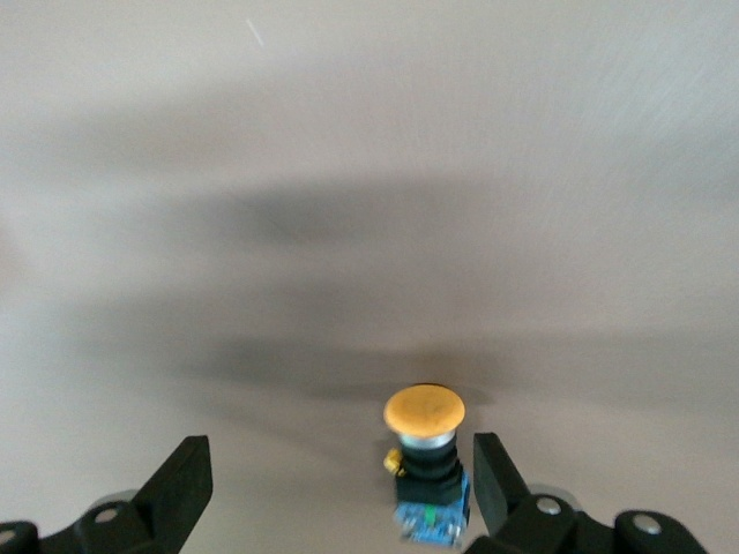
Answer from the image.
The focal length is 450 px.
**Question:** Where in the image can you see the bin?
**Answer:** I can't see the bin here.

**Question:** Locate a button with one point.
**Answer:** <425, 462>

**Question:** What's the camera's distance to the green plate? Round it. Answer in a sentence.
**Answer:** No green plate in view, so I can't say.

